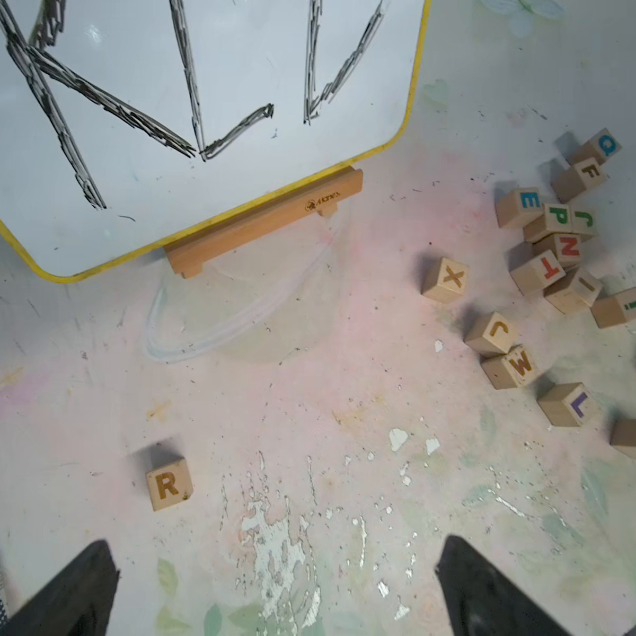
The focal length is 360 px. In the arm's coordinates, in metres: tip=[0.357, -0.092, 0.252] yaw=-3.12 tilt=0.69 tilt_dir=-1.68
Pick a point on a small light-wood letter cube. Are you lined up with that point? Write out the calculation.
Small light-wood letter cube: at (568, 405)
Spot straight below the gripper: (248, 456)
Gap right in the image ~ 0.301 m
Gap up in the image ~ 0.044 m
Image right, in the arm's axes = (cos(yaw), sin(yaw)) = (cos(-3.12), sin(-3.12)) = (-1.000, -0.022)
Image up, in the arm's axes = (-sin(yaw), cos(yaw)) = (0.022, -1.000)
Move = gap right * image right + gap up * image up = 0.301 * (-1.000, -0.022) + 0.044 * (0.022, -1.000) = (-0.300, -0.051) m
Goal = tip + move = (0.357, -0.092) + (-0.300, -0.051) = (0.057, -0.143) m
Distance to move = sqrt((-0.300)**2 + (-0.051)**2) = 0.304 m
Lined up (within 0.02 m)? 0.304 >= 0.02, so no
